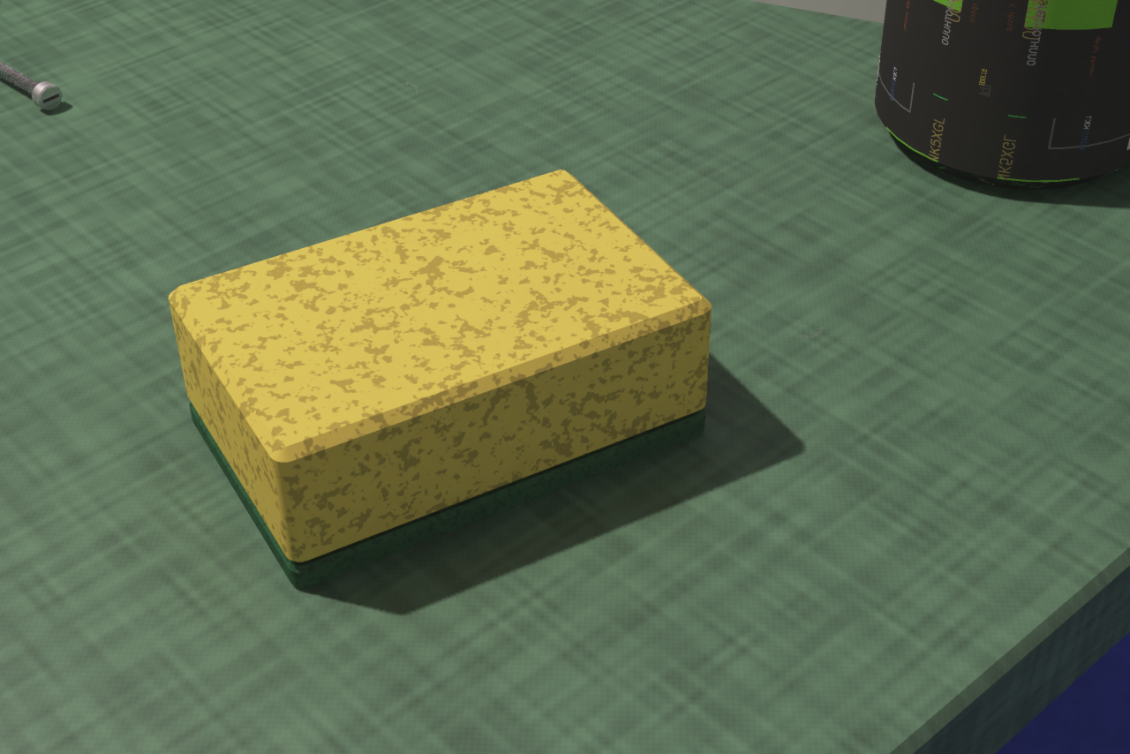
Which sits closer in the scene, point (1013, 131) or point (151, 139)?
point (1013, 131)

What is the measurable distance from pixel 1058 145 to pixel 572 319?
0.513 ft

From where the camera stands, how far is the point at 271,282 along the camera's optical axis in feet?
1.11

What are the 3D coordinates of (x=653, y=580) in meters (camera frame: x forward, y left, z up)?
(0.322, -0.017, -0.039)

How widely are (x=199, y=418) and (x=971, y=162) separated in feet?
0.67

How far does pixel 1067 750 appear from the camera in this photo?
145.3cm

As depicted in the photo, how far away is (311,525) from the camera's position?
0.31 metres

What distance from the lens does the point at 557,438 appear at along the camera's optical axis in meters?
0.33

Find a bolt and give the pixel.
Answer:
[39, 91]

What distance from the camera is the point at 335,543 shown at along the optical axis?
1.039 ft

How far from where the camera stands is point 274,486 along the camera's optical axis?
0.30 meters

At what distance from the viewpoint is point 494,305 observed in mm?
333

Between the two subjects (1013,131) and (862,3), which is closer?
(1013,131)

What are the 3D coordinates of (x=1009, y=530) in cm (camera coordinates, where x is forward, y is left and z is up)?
(33.2, -8.9, -3.1)

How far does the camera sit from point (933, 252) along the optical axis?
408 millimetres

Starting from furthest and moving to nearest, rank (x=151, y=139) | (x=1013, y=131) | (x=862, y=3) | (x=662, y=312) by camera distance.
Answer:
(x=862, y=3), (x=151, y=139), (x=1013, y=131), (x=662, y=312)
